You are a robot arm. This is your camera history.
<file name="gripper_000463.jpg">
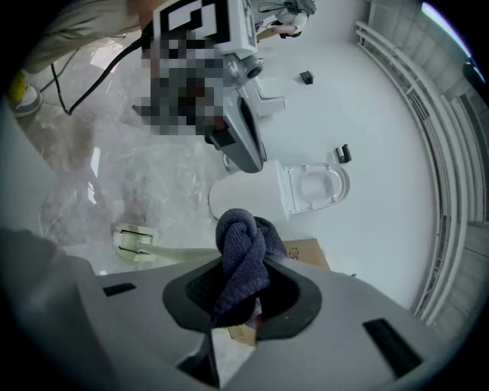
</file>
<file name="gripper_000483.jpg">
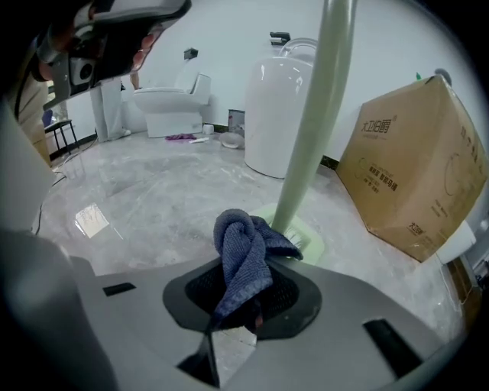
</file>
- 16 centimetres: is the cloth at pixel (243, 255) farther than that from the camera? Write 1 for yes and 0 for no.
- 0
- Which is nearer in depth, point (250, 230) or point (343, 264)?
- It's point (250, 230).
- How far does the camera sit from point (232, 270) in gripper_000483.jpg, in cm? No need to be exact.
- Roughly 8 centimetres.
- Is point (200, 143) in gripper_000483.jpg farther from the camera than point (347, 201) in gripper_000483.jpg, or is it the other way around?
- It's point (200, 143) in gripper_000483.jpg.
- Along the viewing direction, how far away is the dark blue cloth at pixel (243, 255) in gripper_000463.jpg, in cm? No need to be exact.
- Estimated at 8 centimetres.
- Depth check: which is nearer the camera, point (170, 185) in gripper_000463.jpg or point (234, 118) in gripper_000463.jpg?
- Point (234, 118) in gripper_000463.jpg is nearer the lens.
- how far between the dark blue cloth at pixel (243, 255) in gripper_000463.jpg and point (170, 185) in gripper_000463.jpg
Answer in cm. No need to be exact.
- Straight line: 52 centimetres.
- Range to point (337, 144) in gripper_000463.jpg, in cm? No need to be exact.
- 95 centimetres.
